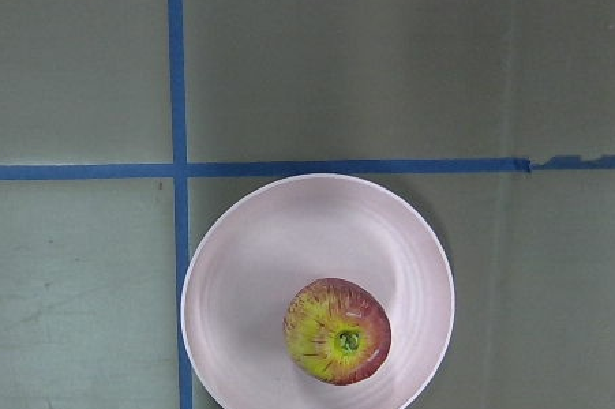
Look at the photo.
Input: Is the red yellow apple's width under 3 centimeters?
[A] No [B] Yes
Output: [A]
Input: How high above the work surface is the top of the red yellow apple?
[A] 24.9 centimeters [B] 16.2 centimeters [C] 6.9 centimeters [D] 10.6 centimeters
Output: [C]
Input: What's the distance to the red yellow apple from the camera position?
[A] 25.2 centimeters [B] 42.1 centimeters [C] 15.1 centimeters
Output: [B]
